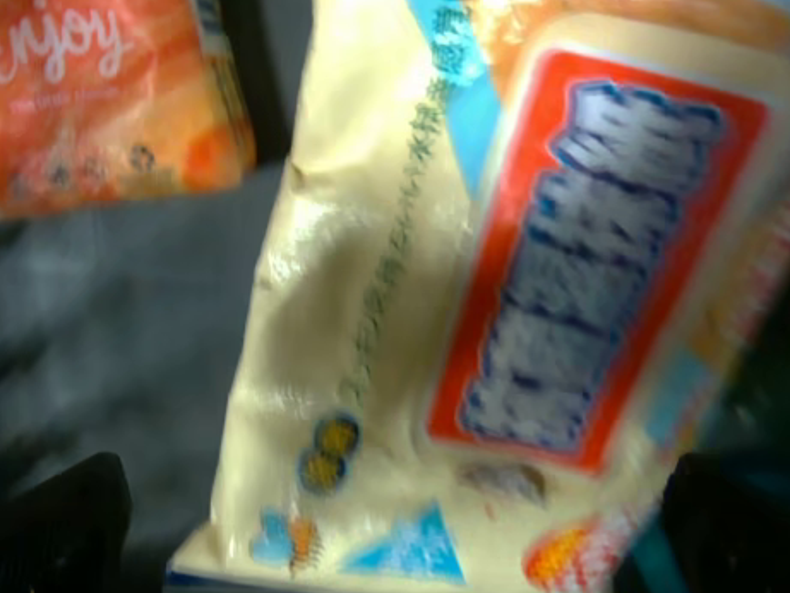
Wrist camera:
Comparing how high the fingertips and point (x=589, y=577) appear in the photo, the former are higher.
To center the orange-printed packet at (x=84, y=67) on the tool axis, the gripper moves 2.3 in left and 2.5 in up.
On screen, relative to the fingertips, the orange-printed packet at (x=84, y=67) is higher.
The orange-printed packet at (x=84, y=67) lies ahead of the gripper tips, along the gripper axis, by 1.6 in.
